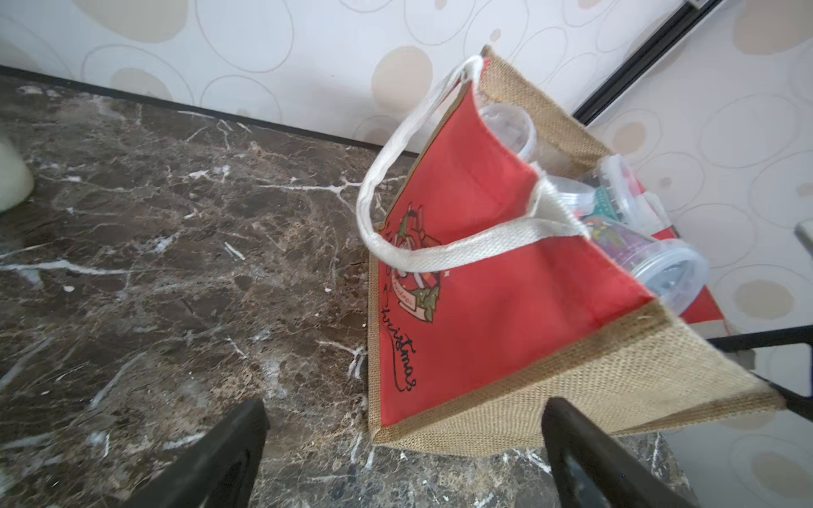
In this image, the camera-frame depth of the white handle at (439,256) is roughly 17.0 centimetres.
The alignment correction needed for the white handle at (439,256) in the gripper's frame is 2.2 centimetres right and 0.9 centimetres up.
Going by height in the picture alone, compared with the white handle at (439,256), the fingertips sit lower.
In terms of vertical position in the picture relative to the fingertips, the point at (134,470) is further down.
